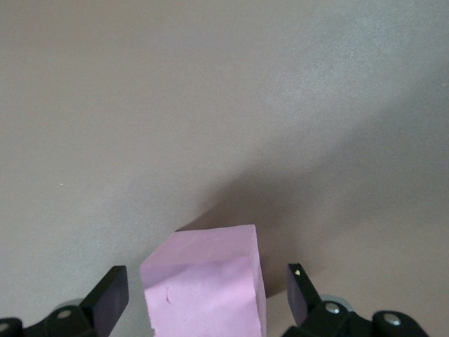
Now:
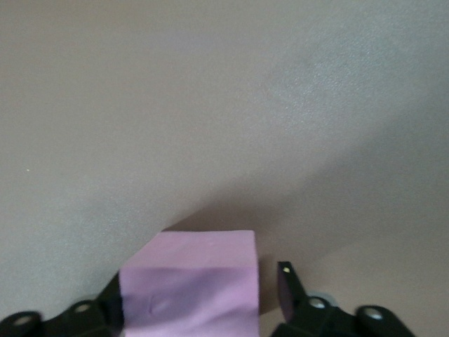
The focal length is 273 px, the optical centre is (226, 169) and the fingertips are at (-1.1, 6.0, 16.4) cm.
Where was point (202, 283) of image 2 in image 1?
[207, 276]
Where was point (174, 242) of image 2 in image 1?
[185, 241]
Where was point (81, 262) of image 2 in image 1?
[111, 260]
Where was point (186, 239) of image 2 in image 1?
[195, 237]
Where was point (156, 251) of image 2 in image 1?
[169, 250]
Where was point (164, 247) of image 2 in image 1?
[176, 246]
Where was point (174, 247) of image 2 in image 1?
[184, 245]
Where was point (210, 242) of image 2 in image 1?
[215, 238]
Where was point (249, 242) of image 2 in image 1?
[249, 236]
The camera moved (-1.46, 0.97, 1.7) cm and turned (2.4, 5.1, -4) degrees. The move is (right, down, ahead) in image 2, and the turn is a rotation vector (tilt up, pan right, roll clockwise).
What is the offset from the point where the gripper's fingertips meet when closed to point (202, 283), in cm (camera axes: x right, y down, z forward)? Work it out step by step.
In image 1: (207, 276)
Lens distortion: small
Corrected for the turn = (207, 276) rotated by (-2.4, -5.1, 4) degrees = (174, 288)
Parallax in x = 174 - 202 = -28 px
Pixels from centre = 174 - 226 = -52 px
Depth = (focal length · move right - pixels from centre · move ahead) / parallax = (273 · (-1.46) - (-52) · 1.7) / (-28) = (-398.58 - (-88.4)) / (-28) = -310.18 / (-28) = 11.1 cm
Right of the camera = (x - centre x) · depth / focal length = (202 - 226) · 11.1 / 273 = -1.0 cm
Down from the camera = (y - centre y) · depth / focal length = (283 - 169) · 11.1 / 273 = 4.6 cm
From the fingertips = (right, down, depth) - fingertips = (-1.0, 4.6, 11.1) - (-1.1, 6.0, 16.4) = (0.1, -1.4, -5.3) cm
Would the fingertips close on that exact spot? no
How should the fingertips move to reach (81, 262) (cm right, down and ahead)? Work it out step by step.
In image 1: (111, 260)
Lens distortion: small
Corrected for the turn = (111, 260) rotated by (-2.4, -5.1, 4) degrees = (72, 268)
Parallax in x = 72 - 81 = -9 px, too small to triangulate
Estimated depth ≈ 18.6 cm
Right of the camera = (x - centre x) · depth / focal length = (81 - 226) · 18.6 / 273 = -9.9 cm
Down from the camera = (y - centre y) · depth / focal length = (262 - 169) · 18.6 / 273 = 6.3 cm
From the fingertips = (right, down, depth) - fingertips = (-9.9, 6.3, 18.6) - (-1.1, 6.0, 16.4) = (-8.8, 0.3, 2.2) cm
Would the fingertips close on that exact spot? no
